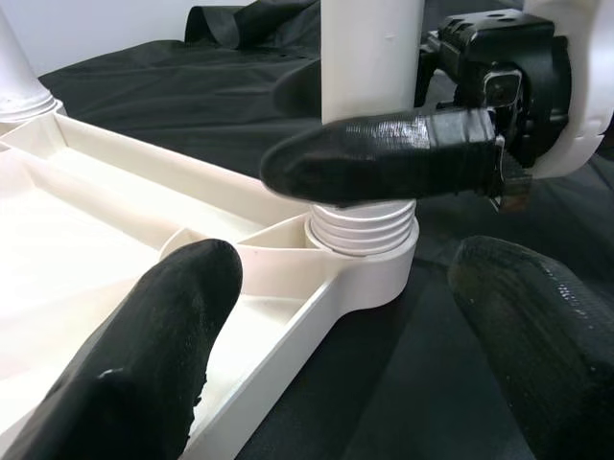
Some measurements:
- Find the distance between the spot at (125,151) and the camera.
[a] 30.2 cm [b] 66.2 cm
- [a]
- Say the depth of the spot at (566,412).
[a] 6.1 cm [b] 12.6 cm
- [a]
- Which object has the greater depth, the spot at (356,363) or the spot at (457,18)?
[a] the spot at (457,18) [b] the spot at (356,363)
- [b]
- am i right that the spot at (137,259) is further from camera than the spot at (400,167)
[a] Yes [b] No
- [a]
